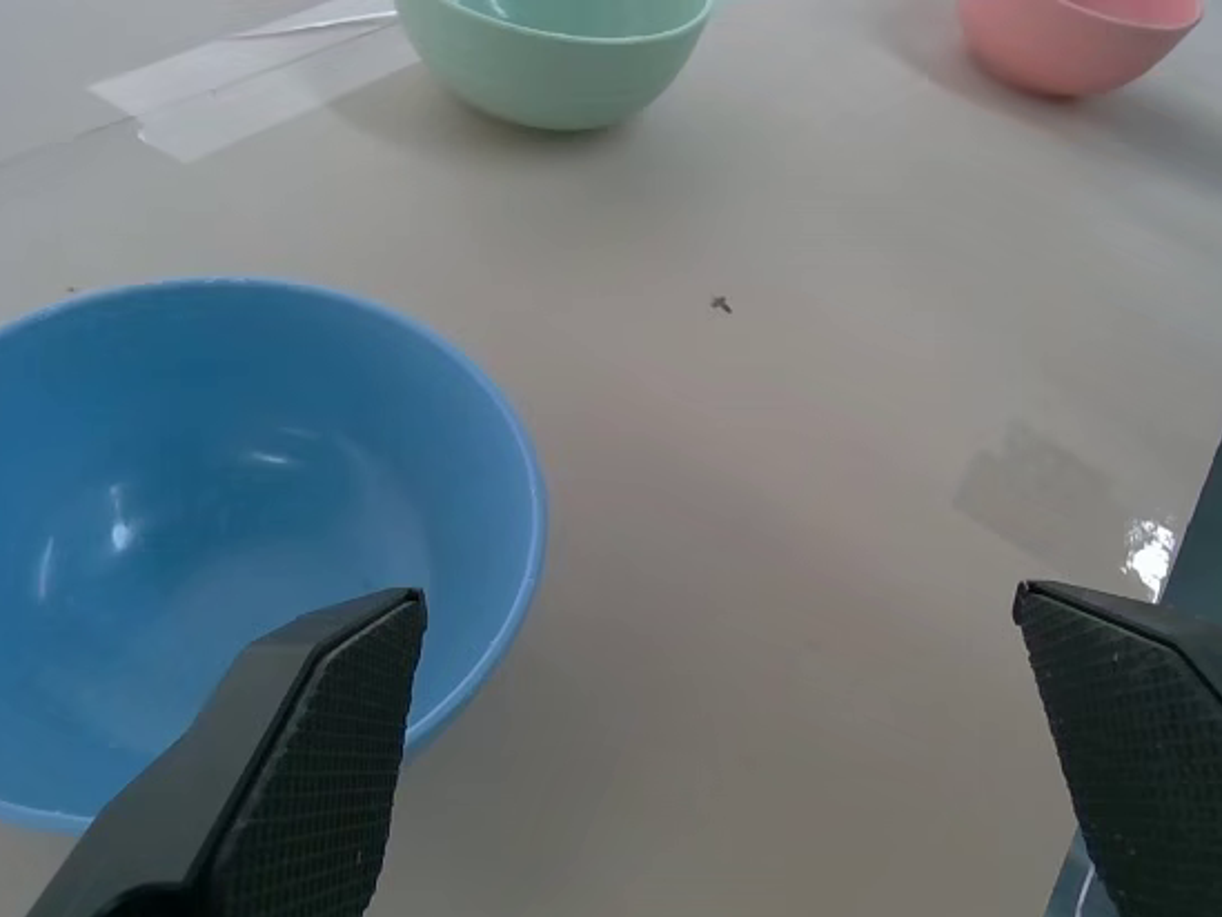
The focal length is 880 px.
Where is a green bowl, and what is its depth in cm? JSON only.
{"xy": [557, 54], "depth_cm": 31.8}
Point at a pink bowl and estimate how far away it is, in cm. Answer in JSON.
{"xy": [1078, 41], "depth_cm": 44.4}
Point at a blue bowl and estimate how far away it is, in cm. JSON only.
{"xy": [201, 513], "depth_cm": 21.2}
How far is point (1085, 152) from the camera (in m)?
0.440
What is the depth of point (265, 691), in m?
0.072
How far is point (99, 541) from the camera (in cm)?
20.0
